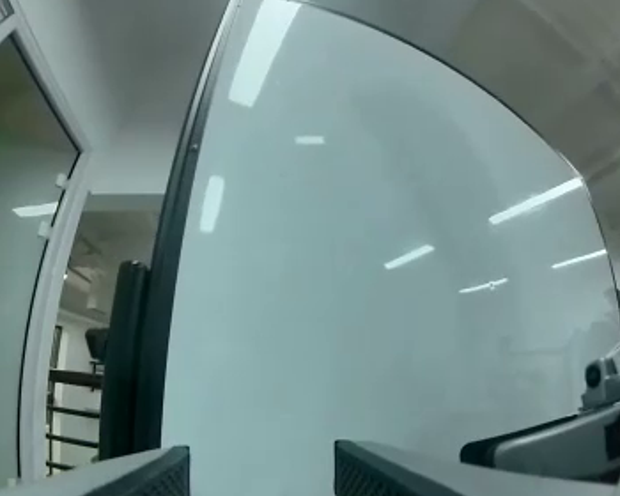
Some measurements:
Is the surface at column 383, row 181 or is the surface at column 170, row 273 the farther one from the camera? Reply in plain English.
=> The surface at column 383, row 181, I'd say.
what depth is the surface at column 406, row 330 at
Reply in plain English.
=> Close to 22.9 centimetres.
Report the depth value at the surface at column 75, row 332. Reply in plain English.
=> That's 262.5 centimetres.
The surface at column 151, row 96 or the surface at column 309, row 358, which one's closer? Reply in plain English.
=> I'd say the surface at column 309, row 358.
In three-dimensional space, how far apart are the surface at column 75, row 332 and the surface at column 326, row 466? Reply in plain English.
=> Looks like 410.0 centimetres.
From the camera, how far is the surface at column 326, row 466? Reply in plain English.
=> About 15.6 centimetres.
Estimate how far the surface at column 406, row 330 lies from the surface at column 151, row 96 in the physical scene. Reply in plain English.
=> Roughly 239.2 centimetres.
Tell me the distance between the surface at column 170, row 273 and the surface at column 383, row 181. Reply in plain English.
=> Looks like 22.8 centimetres.
